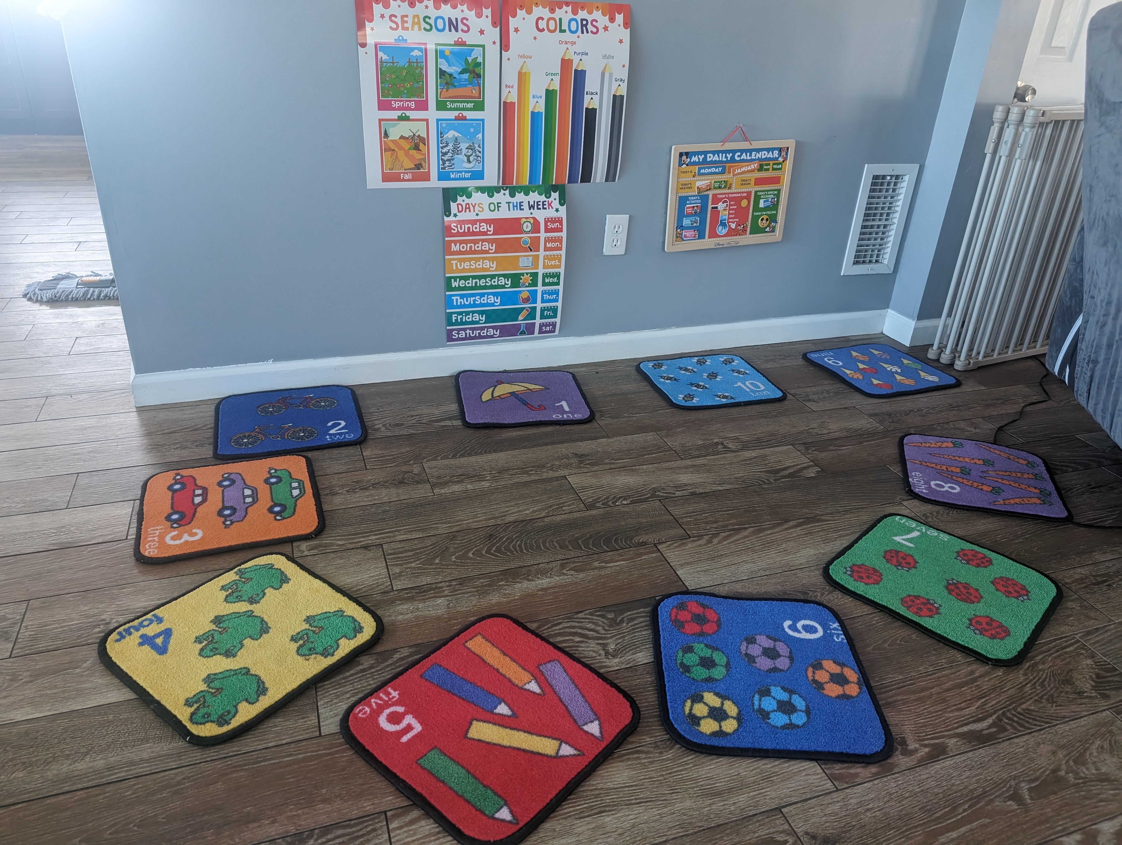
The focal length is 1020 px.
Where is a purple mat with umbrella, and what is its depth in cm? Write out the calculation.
Position in the image: (521, 398)
Edges: (459, 395), (587, 401)
Apparent span = √((587 - 459)² + (401 - 395)²) = 128 px
Physical span ≈ 31.3 cm
Depth = focal length · physical span / apparent span = 1020 · 31.3 / 128 = 249.4 cm
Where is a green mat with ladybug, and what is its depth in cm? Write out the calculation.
Position in the image: (947, 588)
Edges: (844, 550), (1044, 624)
Apparent span = √((1044 - 844)² + (624 - 550)²) = 213 px
Physical span ≈ 39.6 cm
Depth = focal length · physical span / apparent span = 1020 · 39.6 / 213 = 189.6 cm
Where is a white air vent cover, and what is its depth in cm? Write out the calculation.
Position in the image: (879, 218)
Edges: (862, 274), (896, 164)
Apparent span = √((896 - 862)² + (274 - 164)²) = 115 px
Physical span ≈ 32.0 cm
Depth = focal length · physical span / apparent span = 1020 · 32.0 / 115 = 283.8 cm
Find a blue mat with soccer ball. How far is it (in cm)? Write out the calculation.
Position in the image: (764, 680)
Edges: (654, 638), (890, 732)
Apparent span = √((890 - 654)² + (732 - 638)²) = 254 px
Physical span ≈ 41.9 cm
Depth = focal length · physical span / apparent span = 1020 · 41.9 / 254 = 168.3 cm
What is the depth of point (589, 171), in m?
2.477
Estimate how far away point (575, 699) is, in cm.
165.2
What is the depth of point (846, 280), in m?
2.919
